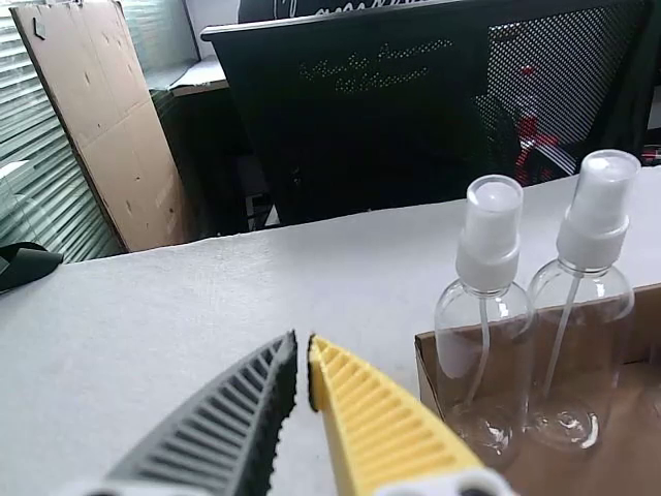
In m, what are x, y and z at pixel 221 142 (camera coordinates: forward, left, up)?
(2.146, 0.493, 0.499)

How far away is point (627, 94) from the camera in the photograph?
588 mm

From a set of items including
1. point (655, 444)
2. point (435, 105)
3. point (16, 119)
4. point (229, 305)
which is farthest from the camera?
point (16, 119)

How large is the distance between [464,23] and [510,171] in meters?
0.24

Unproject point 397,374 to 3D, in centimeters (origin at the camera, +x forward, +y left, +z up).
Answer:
(33.0, -4.8, -8.8)

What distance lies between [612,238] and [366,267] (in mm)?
274

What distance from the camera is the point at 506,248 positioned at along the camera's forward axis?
186 mm

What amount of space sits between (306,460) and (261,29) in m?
0.46

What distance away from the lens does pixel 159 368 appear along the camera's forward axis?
15.01 inches

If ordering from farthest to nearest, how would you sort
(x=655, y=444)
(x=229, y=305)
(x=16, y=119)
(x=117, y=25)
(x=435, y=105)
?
(x=117, y=25)
(x=16, y=119)
(x=435, y=105)
(x=229, y=305)
(x=655, y=444)

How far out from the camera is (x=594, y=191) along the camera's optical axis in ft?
0.58

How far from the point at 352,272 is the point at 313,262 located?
45 millimetres

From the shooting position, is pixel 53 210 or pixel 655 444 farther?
pixel 53 210

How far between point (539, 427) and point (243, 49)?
1.623 ft

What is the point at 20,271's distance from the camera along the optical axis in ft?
1.78

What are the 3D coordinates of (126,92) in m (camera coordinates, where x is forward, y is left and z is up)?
(1.544, 0.667, 0.521)

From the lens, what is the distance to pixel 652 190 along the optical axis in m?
0.46

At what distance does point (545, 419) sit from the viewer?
271 millimetres

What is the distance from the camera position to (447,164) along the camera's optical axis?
68.3 cm

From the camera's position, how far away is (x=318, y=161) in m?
0.68

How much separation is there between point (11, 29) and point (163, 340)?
109.0cm

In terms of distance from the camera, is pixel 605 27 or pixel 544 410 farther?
pixel 605 27

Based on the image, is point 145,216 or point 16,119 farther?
point 145,216
